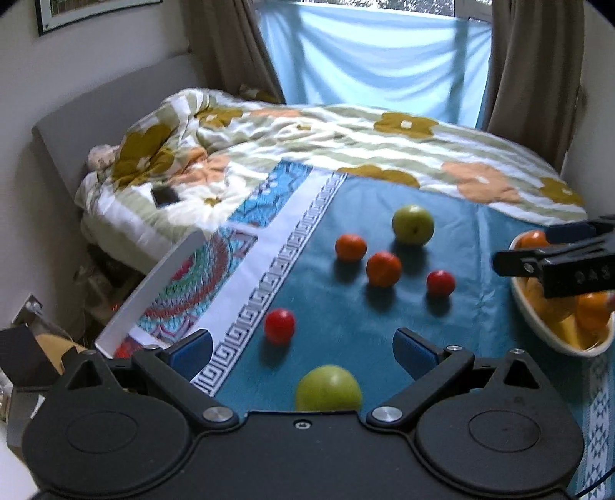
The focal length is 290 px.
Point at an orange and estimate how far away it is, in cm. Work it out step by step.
Location: (383, 264)
Endpoints: (384, 251), (384, 287)
Span in pixels = 287 - 251 = 36 px
True span ~ 3.8 cm
Distance = focal length * true span / span in pixels = 290 * 3.8 / 36 = 30.6 cm
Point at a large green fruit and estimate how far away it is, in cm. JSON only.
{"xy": [329, 387], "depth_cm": 19.5}
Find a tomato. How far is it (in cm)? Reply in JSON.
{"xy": [441, 282], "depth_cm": 28.2}
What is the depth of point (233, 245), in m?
0.37
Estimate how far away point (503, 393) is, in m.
0.06
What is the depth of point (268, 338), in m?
0.28
